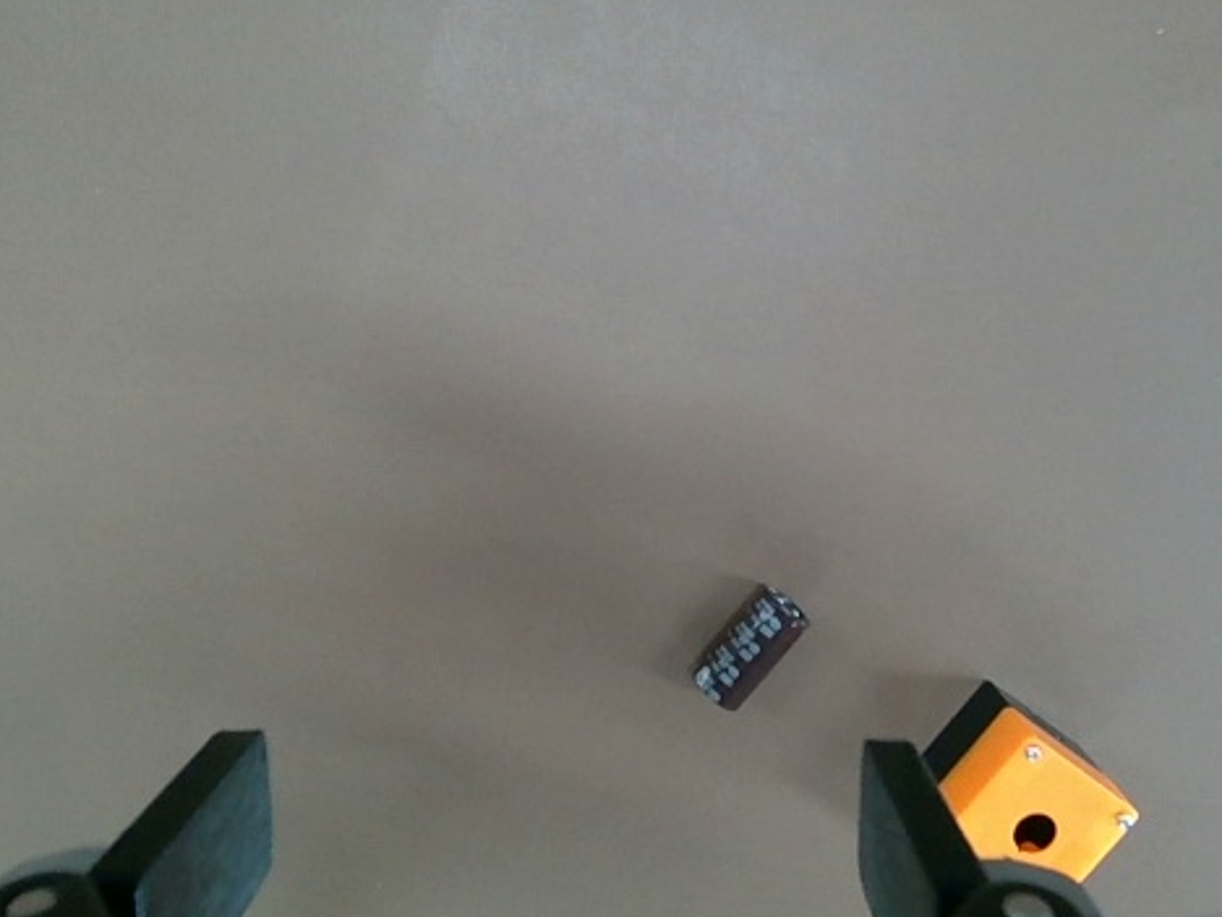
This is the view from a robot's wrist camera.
Width of the small dark block at (766,625) please. (Unit: m)
Answer:
~0.032 meters.
If you measured the small dark block at (766,625) with a tape, what would you get along its longest side? (Unit: m)
Answer:
~0.065 meters.
Find the distance between the small dark block at (766,625) and the camera. (Unit: m)
Answer:
~0.508 meters.
